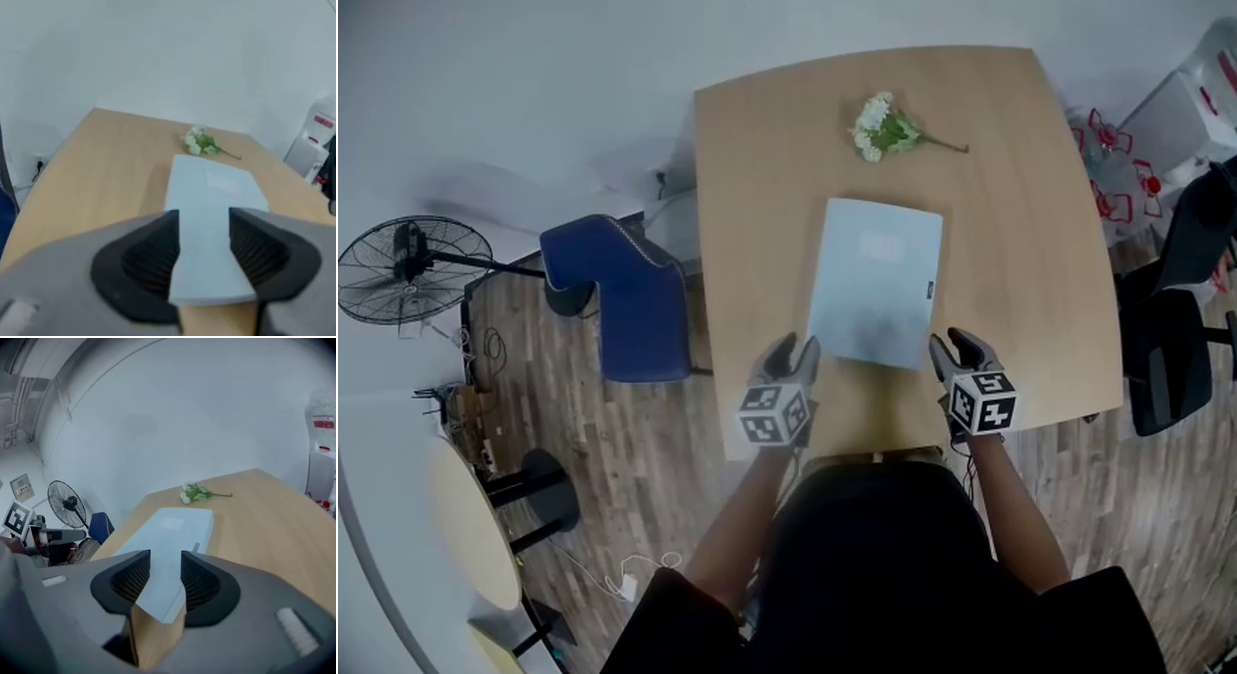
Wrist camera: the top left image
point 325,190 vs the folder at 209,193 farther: point 325,190
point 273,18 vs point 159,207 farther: point 273,18
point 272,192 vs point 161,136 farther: point 161,136
